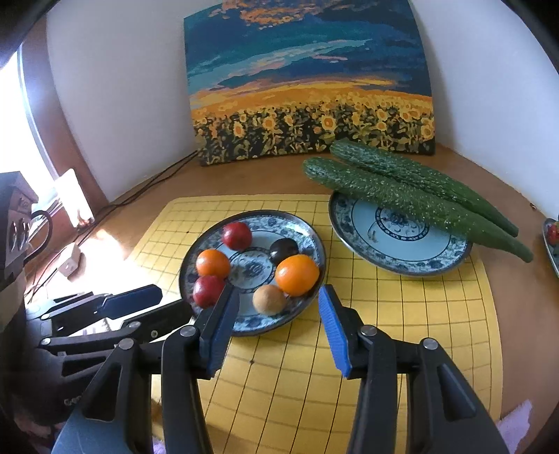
To bring the camera into contact with one of the orange at (297, 273) or the sunflower painting at (282, 76), which needs less travel? The orange
If the image is revealed gradually from the bottom up, which of the dark round fruit at (284, 248) or the sunflower painting at (282, 76) appears first? The dark round fruit
In a top-to-bottom list of what's in the photo, would the sunflower painting at (282, 76) be placed ahead of the dark round fruit at (284, 248)? Yes
